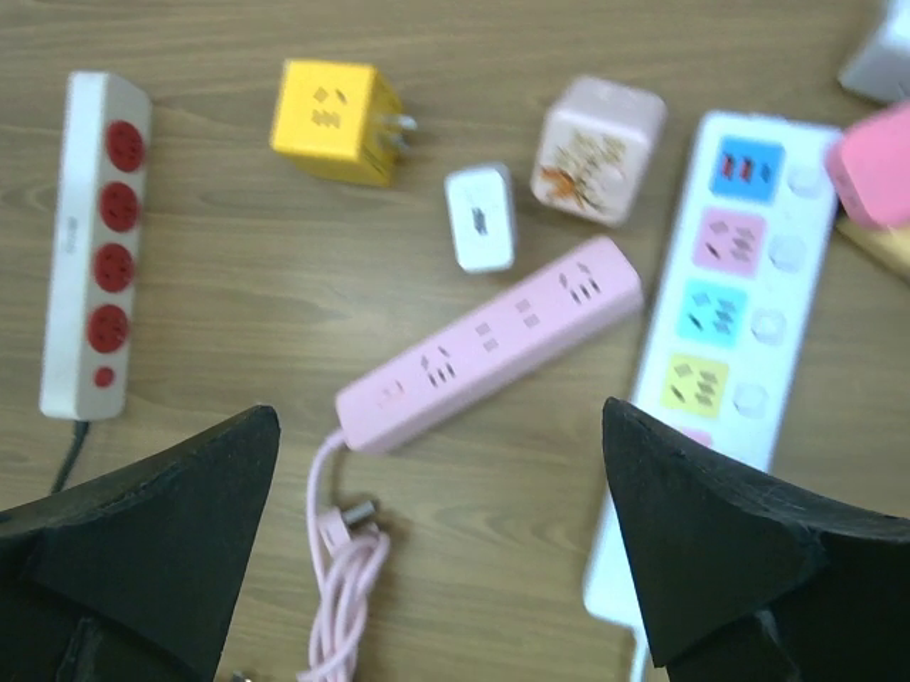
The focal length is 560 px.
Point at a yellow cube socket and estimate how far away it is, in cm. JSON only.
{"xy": [339, 124], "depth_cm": 33.3}
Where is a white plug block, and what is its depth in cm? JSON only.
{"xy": [108, 112], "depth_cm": 39.1}
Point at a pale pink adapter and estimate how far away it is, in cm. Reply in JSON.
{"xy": [868, 164], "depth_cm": 28.7}
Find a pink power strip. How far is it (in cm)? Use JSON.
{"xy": [586, 290], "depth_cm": 32.3}
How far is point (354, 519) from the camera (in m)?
0.371
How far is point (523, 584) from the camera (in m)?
0.359
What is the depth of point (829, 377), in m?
0.327
